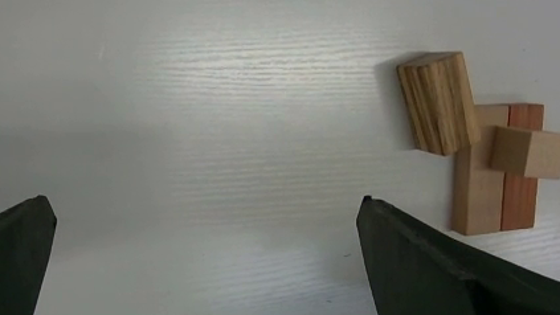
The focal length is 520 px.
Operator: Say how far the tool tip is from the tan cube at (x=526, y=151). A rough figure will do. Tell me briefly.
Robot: Around 0.26 m, I'd say.
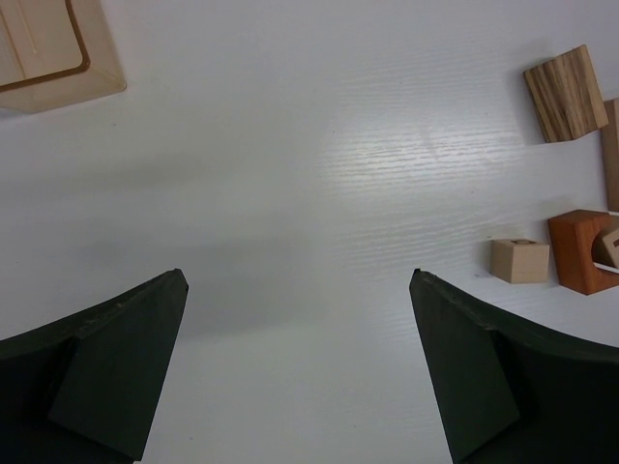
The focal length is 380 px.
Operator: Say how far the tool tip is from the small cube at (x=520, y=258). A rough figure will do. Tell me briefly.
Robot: Around 0.21 m, I'd say.
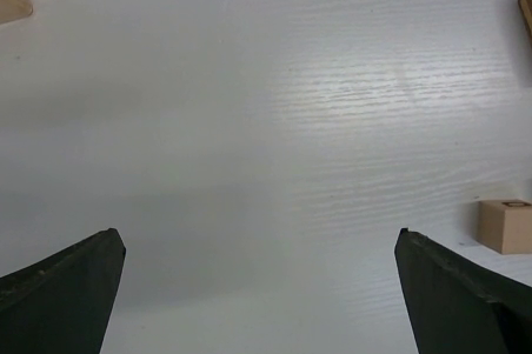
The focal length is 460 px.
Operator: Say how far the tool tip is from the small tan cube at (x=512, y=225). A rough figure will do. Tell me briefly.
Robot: Around 0.21 m, I'd say.
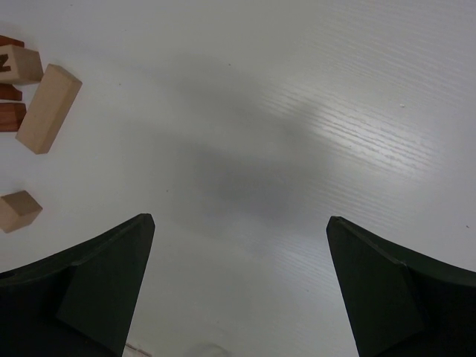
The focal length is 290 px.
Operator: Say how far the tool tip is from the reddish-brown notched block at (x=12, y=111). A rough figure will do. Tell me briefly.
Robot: Around 0.29 m, I'd say.
